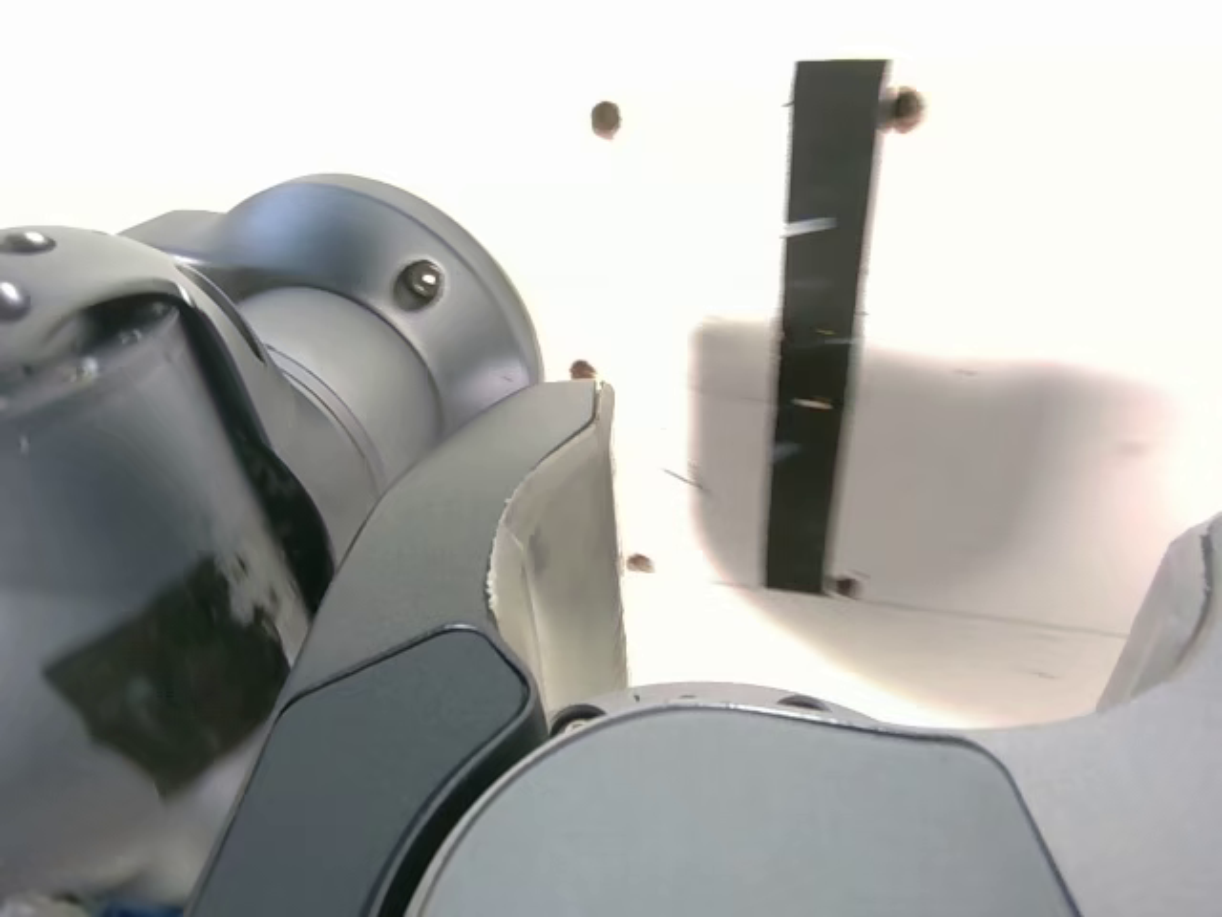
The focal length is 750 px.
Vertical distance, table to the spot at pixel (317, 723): 15 cm
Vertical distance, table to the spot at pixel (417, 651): 14 cm
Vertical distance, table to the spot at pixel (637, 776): 15 cm
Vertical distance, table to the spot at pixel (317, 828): 15 cm
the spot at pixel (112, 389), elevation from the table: 10 cm
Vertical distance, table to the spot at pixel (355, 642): 14 cm
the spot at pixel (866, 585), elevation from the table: 0 cm
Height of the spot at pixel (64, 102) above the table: 0 cm
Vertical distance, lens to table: 18 cm
